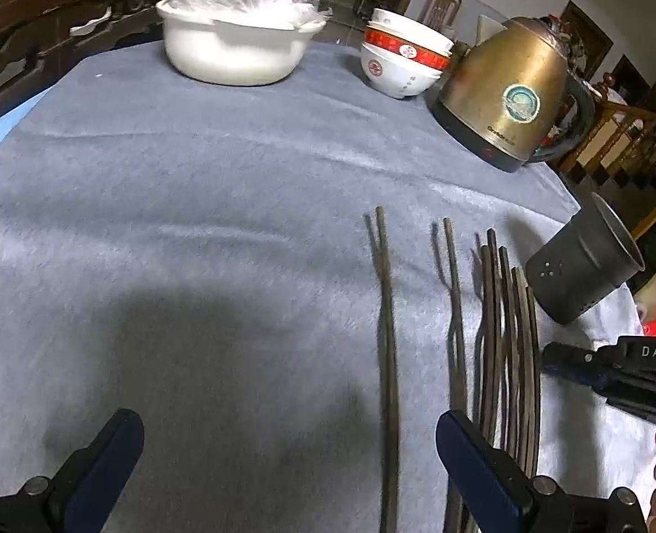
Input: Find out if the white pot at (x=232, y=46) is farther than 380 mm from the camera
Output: Nope.
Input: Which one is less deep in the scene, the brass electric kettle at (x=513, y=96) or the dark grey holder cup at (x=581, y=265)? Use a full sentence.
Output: Out of the brass electric kettle at (x=513, y=96) and the dark grey holder cup at (x=581, y=265), closest to the camera is the dark grey holder cup.
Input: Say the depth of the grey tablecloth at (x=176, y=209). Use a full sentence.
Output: From the look of it, the grey tablecloth at (x=176, y=209) is 193 mm from the camera.
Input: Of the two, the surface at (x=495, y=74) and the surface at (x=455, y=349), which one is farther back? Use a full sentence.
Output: From the camera's viewpoint, the farther of the surface at (x=495, y=74) and the surface at (x=455, y=349) is the surface at (x=495, y=74).
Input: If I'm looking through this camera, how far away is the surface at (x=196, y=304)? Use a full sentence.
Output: The scene depth at the surface at (x=196, y=304) is 160 mm.
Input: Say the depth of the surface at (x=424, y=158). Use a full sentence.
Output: From the look of it, the surface at (x=424, y=158) is 338 mm from the camera.
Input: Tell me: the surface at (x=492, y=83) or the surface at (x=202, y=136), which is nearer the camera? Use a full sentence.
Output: Comparing the surface at (x=492, y=83) and the surface at (x=202, y=136), the smaller distance from the camera belongs to the surface at (x=202, y=136).
